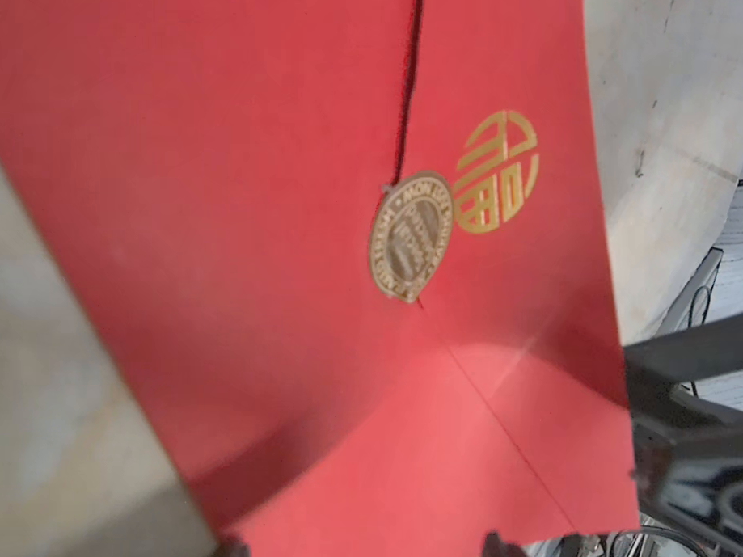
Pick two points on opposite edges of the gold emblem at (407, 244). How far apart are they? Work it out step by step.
True span ≈ 2.3 cm
Edges: (393, 296), (428, 172)
Apparent span = √((428 − 393)² + (296 − 172)²) = 129 px
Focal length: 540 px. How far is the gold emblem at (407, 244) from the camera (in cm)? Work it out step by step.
Distance = focal length × true span ÷ apparent span = 540 × 2.3 ÷ 129 = 9.6 cm
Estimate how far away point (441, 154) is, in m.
0.101
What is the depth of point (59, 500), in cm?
6.4
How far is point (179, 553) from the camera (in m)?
0.082
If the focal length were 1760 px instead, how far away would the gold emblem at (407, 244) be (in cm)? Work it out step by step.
Distance = focal length × true span ÷ apparent span = 1760 × 2.3 ÷ 129 = 31.4 cm
